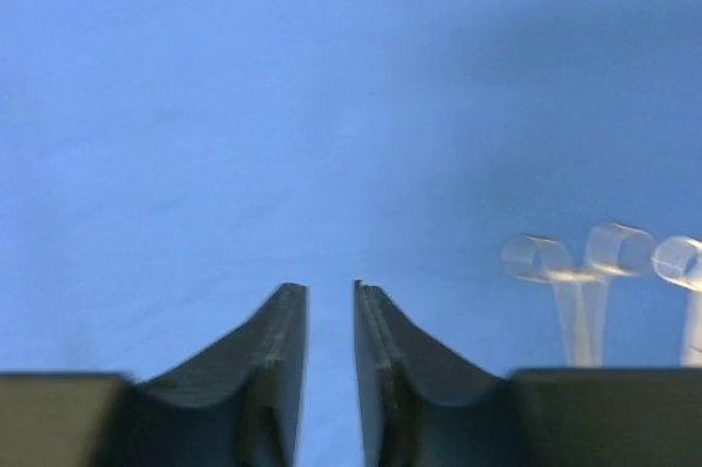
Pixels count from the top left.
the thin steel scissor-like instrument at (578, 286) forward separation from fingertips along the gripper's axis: 7.7 cm
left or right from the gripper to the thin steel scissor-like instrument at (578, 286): Right
